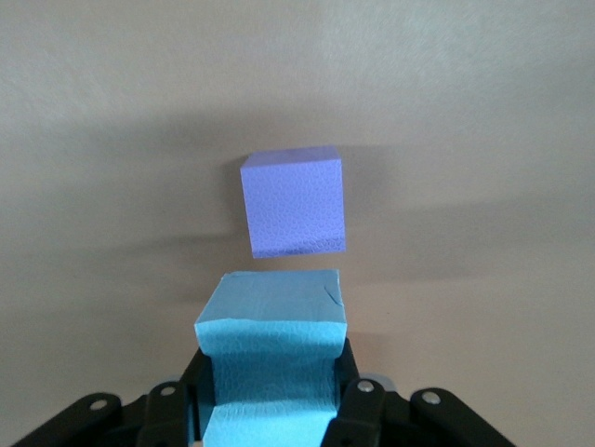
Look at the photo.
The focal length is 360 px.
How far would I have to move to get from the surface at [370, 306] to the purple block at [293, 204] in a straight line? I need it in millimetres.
approx 143 millimetres
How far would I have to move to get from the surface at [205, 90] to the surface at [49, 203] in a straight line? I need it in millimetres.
approx 156 millimetres
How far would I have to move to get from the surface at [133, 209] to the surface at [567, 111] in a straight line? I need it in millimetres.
approx 331 millimetres
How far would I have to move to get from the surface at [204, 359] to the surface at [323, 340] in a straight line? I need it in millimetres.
approx 46 millimetres
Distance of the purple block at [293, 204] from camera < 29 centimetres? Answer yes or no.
yes
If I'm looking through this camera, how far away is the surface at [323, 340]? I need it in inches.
Close to 5.3 inches.
